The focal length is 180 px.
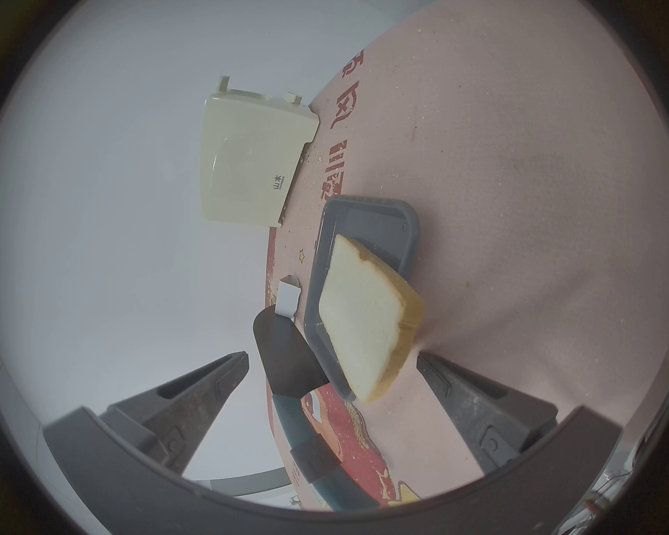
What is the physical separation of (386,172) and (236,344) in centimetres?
63.6

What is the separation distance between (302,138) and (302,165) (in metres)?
0.044

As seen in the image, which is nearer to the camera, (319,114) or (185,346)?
(319,114)

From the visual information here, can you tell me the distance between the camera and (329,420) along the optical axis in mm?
177

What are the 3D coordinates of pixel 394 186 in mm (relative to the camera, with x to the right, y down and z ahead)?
(41, -55, 112)

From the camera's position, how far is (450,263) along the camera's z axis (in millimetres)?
81

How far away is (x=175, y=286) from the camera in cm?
39.2

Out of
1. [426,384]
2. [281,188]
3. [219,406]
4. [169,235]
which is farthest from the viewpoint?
[169,235]

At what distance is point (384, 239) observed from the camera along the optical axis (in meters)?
0.111

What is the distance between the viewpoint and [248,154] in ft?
0.722

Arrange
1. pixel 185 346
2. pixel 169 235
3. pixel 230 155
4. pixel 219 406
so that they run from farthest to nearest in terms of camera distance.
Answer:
pixel 185 346, pixel 169 235, pixel 230 155, pixel 219 406

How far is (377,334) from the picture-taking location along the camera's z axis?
8.3 centimetres

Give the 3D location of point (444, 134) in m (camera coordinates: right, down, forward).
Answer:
(0.062, -0.076, 0.078)

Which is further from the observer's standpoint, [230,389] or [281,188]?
[281,188]

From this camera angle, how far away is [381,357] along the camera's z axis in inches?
3.07

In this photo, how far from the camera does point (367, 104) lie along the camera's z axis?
0.130 meters

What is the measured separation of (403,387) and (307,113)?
32.9cm

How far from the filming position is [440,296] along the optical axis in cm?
8.5

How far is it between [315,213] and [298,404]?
0.206m

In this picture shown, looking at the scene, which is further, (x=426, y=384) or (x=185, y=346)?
(x=185, y=346)

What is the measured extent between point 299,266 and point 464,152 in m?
0.232

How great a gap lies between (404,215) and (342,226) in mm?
68

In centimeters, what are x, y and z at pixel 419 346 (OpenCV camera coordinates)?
(4.9, 4.5, 9.3)
